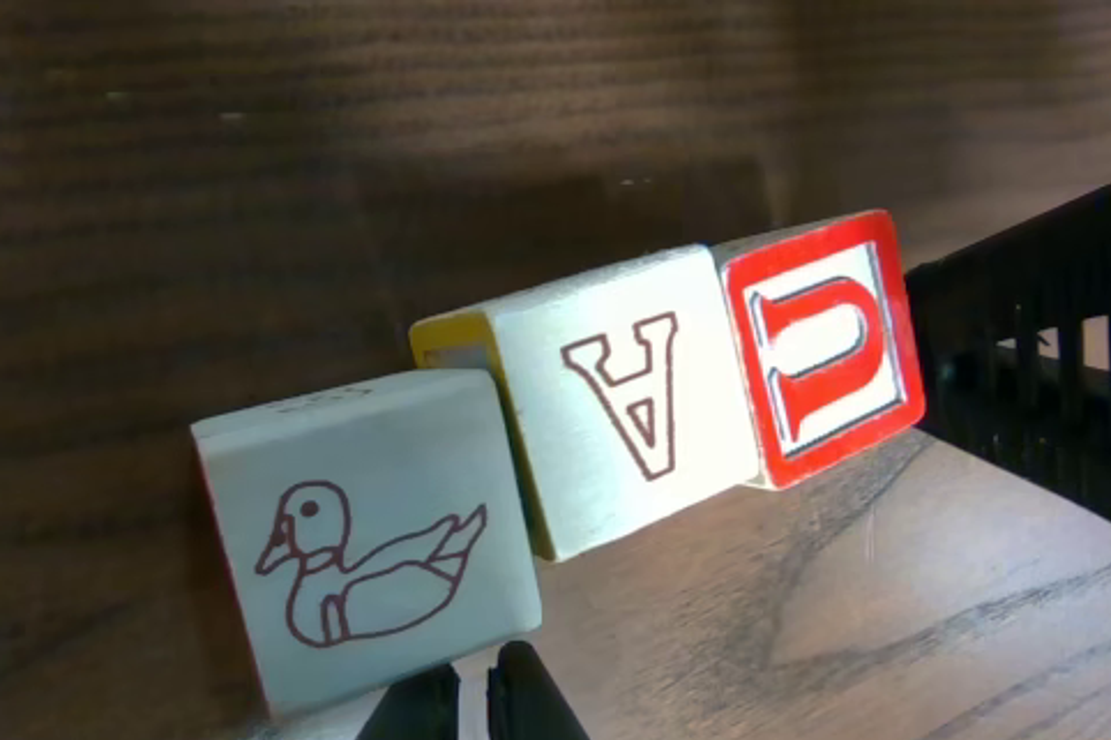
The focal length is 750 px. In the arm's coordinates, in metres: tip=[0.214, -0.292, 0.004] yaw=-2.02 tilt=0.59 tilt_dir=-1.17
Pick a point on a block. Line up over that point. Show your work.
Block: at (358, 471)
Spot straight below the gripper: (426, 644)
Offset right in the picture: about -0.018 m
Offset up in the picture: about 0.029 m
Picture right, in the arm's axes = (cos(yaw), sin(yaw)) = (cos(-2.02), sin(-2.02)) = (-0.434, -0.901)
Picture up, in the arm's axes = (-sin(yaw), cos(yaw)) = (0.901, -0.434)
Move = offset right * picture right + offset up * picture up = -0.018 * (-0.434, -0.901) + 0.029 * (0.901, -0.434) = (0.034, 0.004) m
New position = tip + move = (0.214, -0.292) + (0.034, 0.004) = (0.248, -0.288) m
Distance to move = sqrt(0.034^2 + 0.004^2) = 0.034 m
Lined up to begin with (within 0.02 m)? 0.034 >= 0.02, so no
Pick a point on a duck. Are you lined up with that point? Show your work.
Duck: at (363, 595)
Spot straight below the gripper: (426, 644)
Offset right in the picture: about -0.018 m
Offset up in the picture: about 0.016 m
Picture right, in the arm's axes = (cos(yaw), sin(yaw)) = (cos(-2.02), sin(-2.02)) = (-0.434, -0.901)
Picture up, in the arm's axes = (-sin(yaw), cos(yaw)) = (0.901, -0.434)
Move = offset right * picture right + offset up * picture up = -0.018 * (-0.434, -0.901) + 0.016 * (0.901, -0.434) = (0.022, 0.009) m
New position = tip + move = (0.214, -0.292) + (0.022, 0.009) = (0.236, -0.283) m
Distance to move = sqrt(0.022^2 + 0.009^2) = 0.024 m
Lined up (within 0.02 m)? 0.024 >= 0.02, so no
